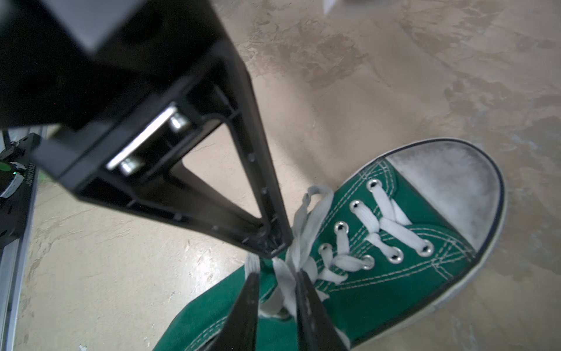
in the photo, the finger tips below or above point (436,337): Above.
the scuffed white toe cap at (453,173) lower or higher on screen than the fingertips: Higher.
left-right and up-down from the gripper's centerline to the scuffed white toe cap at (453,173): Right 11 cm, then up 3 cm.
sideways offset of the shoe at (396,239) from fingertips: Right 7 cm.
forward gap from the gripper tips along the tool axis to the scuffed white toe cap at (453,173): 5 cm.
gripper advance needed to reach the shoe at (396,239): 3 cm.
